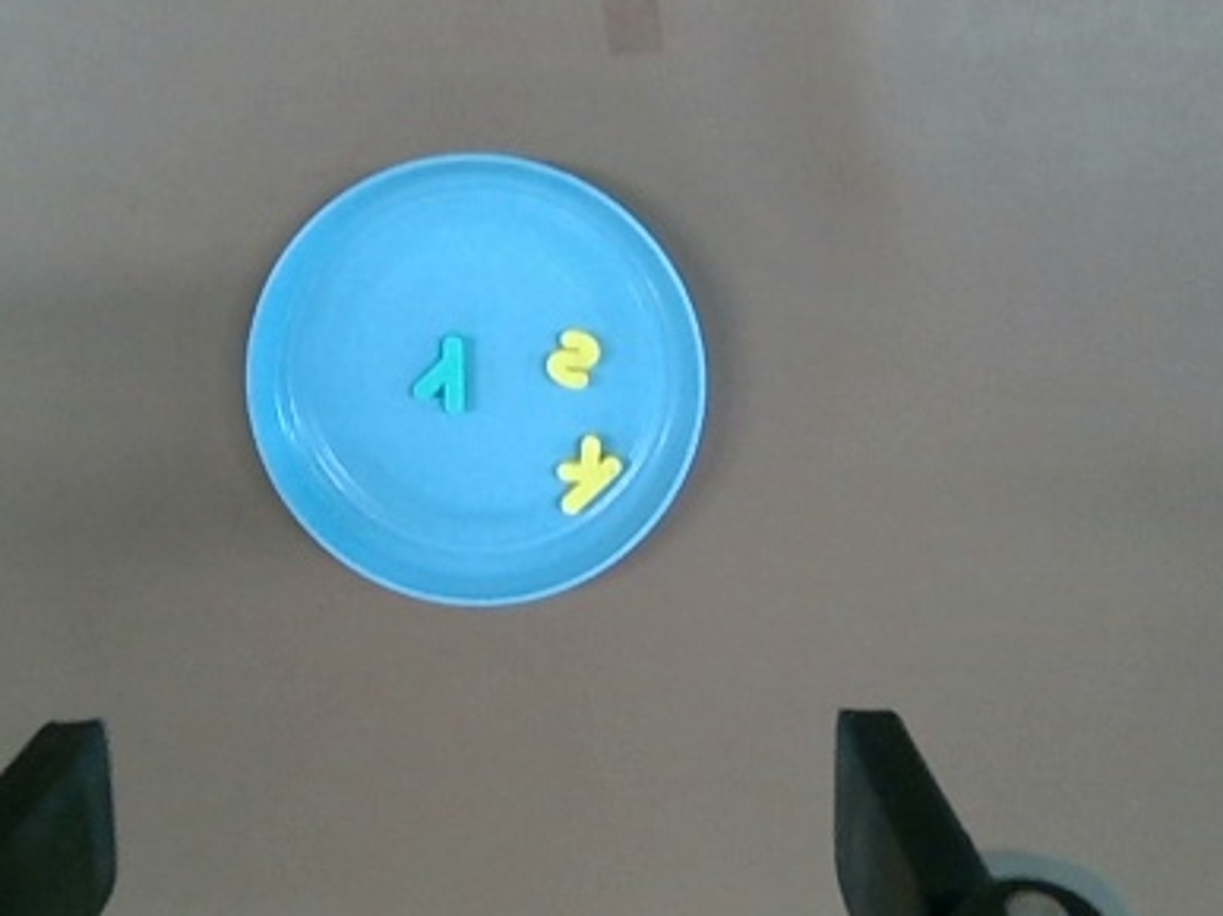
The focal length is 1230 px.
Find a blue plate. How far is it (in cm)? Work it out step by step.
Location: (342, 484)
Edge pixels: (244, 380), (706, 380)
Span in the image = 706 - 244 = 462 px
Physical span ≈ 19.9 cm
Distance = focal length · physical span / span in the image = 1230 · 19.9 / 462 = 53.0 cm
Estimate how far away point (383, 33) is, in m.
0.53
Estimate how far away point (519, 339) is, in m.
0.54
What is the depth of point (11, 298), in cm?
55.3
